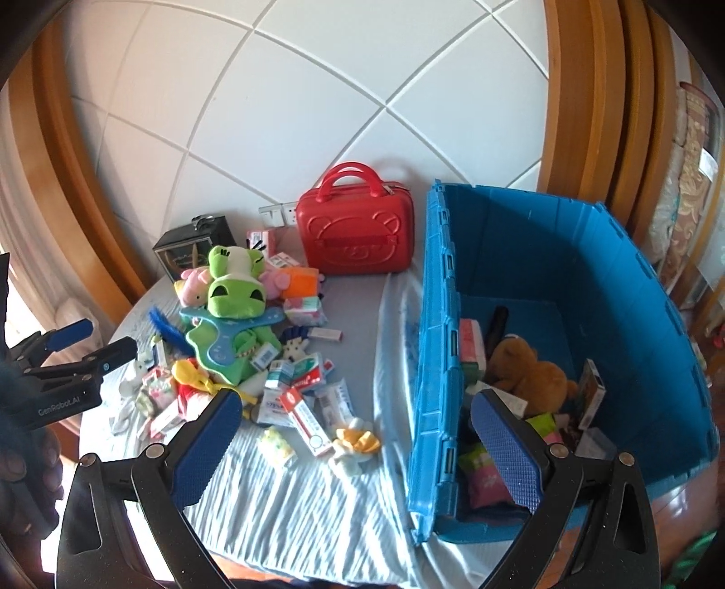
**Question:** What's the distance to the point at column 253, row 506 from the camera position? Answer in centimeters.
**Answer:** 36.8

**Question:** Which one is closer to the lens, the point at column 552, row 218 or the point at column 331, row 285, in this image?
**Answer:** point at column 552, row 218

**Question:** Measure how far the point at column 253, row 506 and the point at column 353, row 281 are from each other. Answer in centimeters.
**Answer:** 57.7

